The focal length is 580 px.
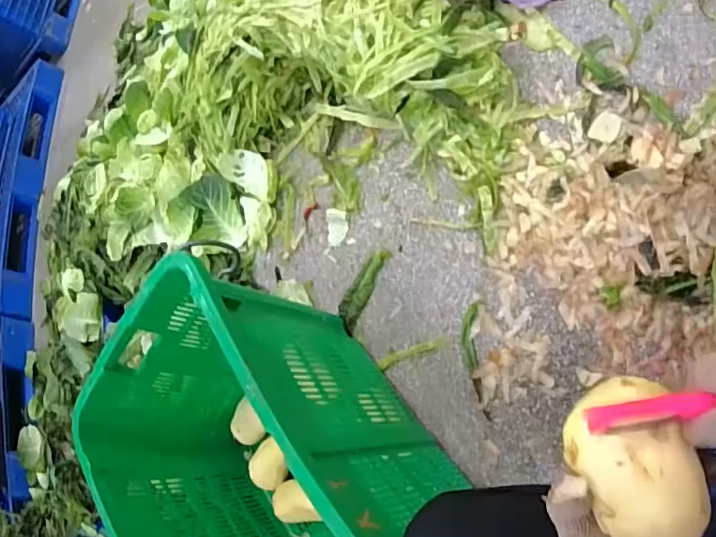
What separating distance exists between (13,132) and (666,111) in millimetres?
2502

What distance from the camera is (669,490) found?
0.268 meters

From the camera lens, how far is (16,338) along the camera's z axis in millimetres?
1863

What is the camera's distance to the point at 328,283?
108.7 centimetres

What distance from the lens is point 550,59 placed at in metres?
0.884

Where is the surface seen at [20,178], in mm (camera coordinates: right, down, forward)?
(-1431, -302, 2106)

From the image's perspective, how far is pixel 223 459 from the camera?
1122mm

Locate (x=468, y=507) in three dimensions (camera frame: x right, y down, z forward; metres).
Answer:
(0.092, 0.222, 0.492)

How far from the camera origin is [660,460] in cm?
27.1

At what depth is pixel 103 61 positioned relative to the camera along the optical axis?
79.07 inches

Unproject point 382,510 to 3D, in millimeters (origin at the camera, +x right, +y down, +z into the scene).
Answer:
(20, 286, 639)

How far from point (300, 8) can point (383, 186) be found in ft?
1.276

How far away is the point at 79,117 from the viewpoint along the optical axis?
2044mm

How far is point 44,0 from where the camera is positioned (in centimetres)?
239.0

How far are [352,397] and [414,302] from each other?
0.232 meters
